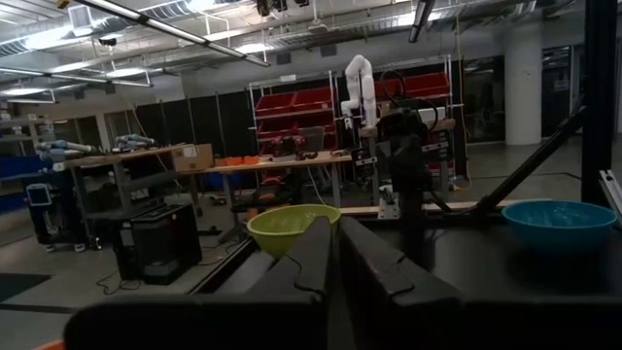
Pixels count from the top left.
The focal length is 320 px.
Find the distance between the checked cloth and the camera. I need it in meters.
checked cloth not visible
